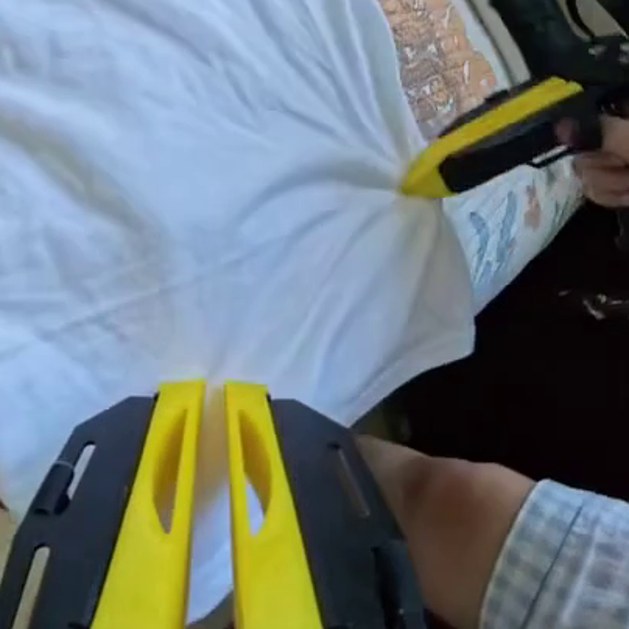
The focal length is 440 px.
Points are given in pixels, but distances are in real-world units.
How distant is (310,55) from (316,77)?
1.2 centimetres

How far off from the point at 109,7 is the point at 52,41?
0.031 m

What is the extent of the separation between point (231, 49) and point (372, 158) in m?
0.091

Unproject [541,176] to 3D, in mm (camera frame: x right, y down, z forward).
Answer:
(251, -152, 446)

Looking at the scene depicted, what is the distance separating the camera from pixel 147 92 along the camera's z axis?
14.9cm

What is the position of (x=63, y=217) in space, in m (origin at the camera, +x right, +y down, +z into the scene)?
(-0.079, -0.034, 0.125)

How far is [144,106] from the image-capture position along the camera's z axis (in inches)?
5.81

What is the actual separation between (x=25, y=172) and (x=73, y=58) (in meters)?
0.049

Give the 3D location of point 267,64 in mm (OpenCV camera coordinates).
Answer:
(-17, -117, 188)

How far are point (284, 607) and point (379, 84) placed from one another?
254 mm

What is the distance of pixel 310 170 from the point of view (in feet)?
0.659

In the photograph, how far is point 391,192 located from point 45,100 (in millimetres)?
174

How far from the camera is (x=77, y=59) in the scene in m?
0.129

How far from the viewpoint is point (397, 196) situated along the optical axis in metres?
0.240

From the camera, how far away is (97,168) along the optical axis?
0.132m

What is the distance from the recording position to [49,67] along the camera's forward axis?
12.3cm

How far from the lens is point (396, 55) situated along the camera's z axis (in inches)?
9.79

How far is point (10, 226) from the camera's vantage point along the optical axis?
11.3cm
